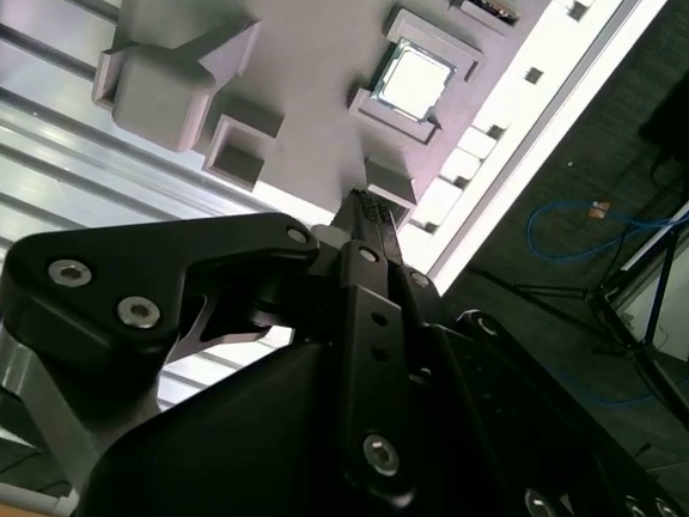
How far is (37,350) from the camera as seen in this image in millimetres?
71

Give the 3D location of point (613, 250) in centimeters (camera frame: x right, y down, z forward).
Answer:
(76.5, -2.2, 136.5)

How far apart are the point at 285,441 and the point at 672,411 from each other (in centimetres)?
119.1

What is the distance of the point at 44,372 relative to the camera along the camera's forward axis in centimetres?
7.0

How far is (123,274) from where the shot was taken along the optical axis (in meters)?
0.078

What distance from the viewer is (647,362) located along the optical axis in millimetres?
1070

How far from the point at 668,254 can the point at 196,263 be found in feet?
4.287

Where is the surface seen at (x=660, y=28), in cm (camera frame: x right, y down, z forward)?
(69.3, -50.5, 104.5)

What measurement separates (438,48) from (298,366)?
9.44 inches

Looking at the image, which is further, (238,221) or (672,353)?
(672,353)

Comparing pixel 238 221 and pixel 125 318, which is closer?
pixel 125 318

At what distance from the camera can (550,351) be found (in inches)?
61.58

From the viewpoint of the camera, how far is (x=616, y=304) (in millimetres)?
1319

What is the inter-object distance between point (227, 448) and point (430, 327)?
55 millimetres

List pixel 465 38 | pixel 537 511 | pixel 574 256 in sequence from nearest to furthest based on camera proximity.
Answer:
pixel 537 511
pixel 465 38
pixel 574 256

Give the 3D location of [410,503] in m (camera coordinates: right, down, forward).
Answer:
(0.009, 0.032, 0.063)

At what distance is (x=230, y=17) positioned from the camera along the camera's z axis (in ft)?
0.881

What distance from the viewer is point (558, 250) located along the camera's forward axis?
136.7 centimetres

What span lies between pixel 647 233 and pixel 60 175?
1.405 meters

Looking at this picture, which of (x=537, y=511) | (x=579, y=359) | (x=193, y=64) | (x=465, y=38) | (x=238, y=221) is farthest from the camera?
(x=579, y=359)

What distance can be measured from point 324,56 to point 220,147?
0.082 m

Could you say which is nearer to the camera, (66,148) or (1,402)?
(1,402)

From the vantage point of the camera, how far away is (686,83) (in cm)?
110.7
